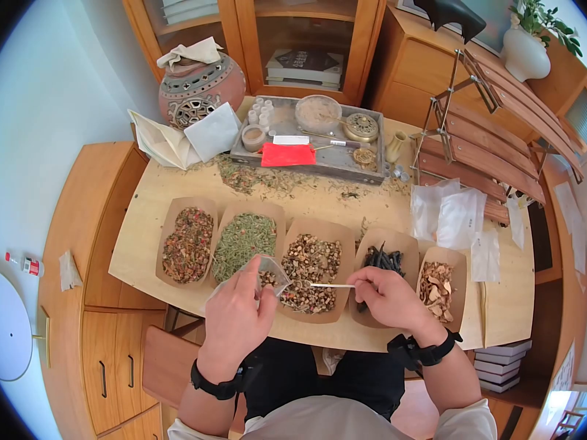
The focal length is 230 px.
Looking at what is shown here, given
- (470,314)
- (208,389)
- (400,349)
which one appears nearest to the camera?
(208,389)

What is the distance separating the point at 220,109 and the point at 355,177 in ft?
1.001

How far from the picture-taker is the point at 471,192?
0.350 metres

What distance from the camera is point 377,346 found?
34.0 centimetres

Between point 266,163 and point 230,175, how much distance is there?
0.106m

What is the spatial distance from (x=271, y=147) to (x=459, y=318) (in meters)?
0.498

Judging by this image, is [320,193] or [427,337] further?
[320,193]

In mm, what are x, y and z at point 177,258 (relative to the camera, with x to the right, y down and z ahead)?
(-215, 72, 375)

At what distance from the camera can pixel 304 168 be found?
43.6cm

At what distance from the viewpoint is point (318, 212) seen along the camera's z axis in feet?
1.390

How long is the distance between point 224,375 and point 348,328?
0.746 feet

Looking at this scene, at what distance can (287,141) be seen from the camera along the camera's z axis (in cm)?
44.7

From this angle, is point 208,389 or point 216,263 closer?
point 208,389

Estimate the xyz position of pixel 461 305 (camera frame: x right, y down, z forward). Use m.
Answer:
(0.322, 0.166, 0.325)

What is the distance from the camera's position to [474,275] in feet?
1.087

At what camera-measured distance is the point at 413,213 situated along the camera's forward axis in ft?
1.274

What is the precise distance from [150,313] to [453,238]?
46.47 inches

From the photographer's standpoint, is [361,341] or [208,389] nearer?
[208,389]

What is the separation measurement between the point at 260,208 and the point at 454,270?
0.409 metres

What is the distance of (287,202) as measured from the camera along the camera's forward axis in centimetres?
43.4

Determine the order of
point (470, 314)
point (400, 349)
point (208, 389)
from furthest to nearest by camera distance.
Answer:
point (470, 314), point (400, 349), point (208, 389)

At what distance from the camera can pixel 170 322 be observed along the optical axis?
100.3 centimetres

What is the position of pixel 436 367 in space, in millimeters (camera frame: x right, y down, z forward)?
(201, 213, 222)
